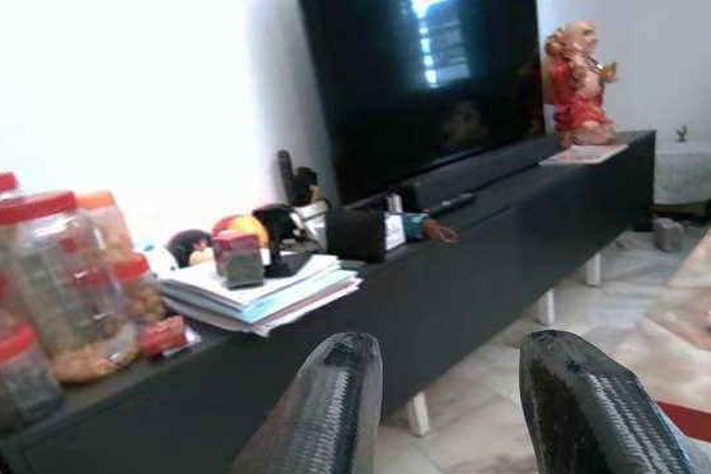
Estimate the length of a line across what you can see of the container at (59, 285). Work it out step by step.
True size ≈ 25.6 cm
Opposite edges: (24, 196), (95, 377)
Apparent size = sqrt((95 - 24)^2 + (377 - 196)^2) = 194 px
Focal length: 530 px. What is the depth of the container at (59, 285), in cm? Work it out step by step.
Depth = focal length * true size / apparent size = 530 * 25.6 / 194 = 69.9 cm
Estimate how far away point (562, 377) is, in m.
0.076
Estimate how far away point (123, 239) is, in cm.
86.8
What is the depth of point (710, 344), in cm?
30.7
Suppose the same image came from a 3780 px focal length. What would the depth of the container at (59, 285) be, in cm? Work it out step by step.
Depth = focal length * true size / apparent size = 3780 * 25.6 / 194 = 498.8 cm
